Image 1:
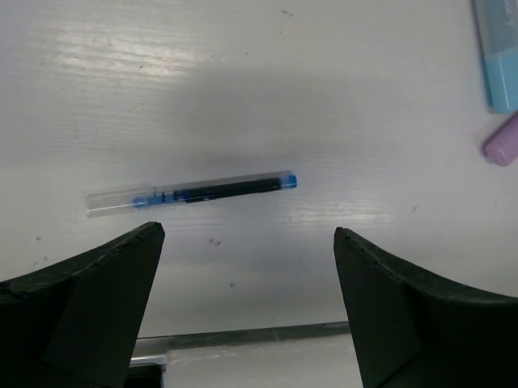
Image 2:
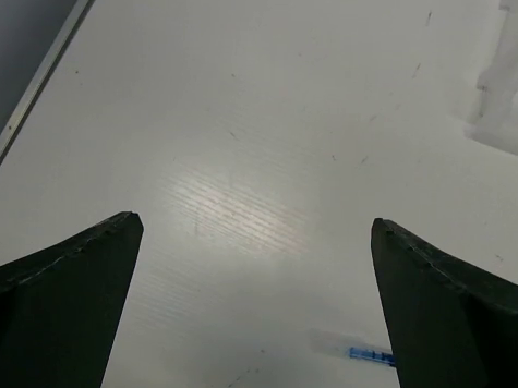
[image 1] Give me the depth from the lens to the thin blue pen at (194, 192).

The depth is 216 mm.

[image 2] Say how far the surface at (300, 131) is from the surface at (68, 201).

Estimated: 208 mm.

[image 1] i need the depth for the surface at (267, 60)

About 200 mm.

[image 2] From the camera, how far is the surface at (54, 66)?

The surface at (54, 66) sits about 391 mm away.

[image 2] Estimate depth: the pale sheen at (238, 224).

I'd estimate 365 mm.

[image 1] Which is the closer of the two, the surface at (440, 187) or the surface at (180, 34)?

It looks like the surface at (180, 34) is nearer.

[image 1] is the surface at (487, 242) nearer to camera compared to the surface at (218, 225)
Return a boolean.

false

